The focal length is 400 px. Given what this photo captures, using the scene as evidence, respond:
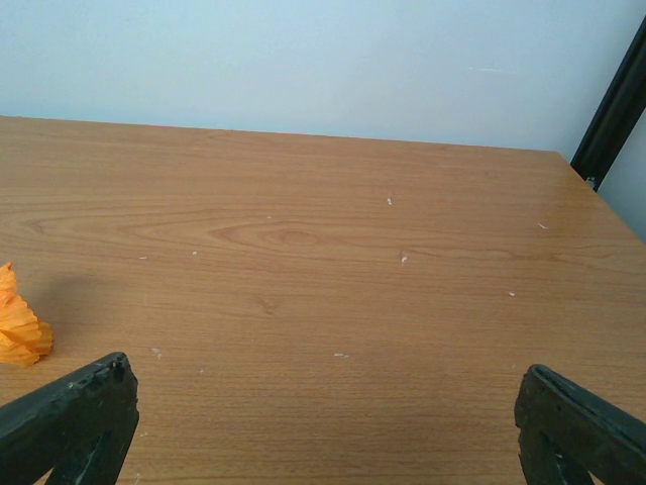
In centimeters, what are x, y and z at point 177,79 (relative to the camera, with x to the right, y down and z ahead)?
(-15.9, -17.6, 42.8)

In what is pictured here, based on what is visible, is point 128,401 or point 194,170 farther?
point 194,170

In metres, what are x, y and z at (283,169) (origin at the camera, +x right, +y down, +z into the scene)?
(-0.039, -0.069, 0.385)

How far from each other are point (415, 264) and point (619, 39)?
32.9 centimetres

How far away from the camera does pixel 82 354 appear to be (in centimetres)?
21.5

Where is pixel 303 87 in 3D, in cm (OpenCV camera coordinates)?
(-2.1, -16.6, 42.8)

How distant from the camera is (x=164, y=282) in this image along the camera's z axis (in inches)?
10.27

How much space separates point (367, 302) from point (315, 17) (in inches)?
11.50

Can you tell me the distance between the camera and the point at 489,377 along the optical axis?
220mm

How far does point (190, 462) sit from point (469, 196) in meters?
0.309

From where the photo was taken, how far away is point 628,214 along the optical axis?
414 mm

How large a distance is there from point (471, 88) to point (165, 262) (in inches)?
13.98

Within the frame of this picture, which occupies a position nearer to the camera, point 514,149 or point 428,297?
point 428,297

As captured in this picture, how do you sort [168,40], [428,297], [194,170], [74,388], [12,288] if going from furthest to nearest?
[168,40], [194,170], [428,297], [12,288], [74,388]

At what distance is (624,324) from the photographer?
25.6cm

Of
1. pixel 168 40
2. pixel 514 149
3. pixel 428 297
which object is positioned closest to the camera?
pixel 428 297

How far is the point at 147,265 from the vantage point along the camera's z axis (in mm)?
272

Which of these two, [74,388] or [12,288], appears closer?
[74,388]

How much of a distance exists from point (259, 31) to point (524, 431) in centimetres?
41.4

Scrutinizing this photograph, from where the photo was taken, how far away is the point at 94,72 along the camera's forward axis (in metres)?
0.427

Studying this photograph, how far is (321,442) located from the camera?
0.187 m

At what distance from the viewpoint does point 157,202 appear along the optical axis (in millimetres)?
330

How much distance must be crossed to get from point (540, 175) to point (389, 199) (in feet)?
0.590
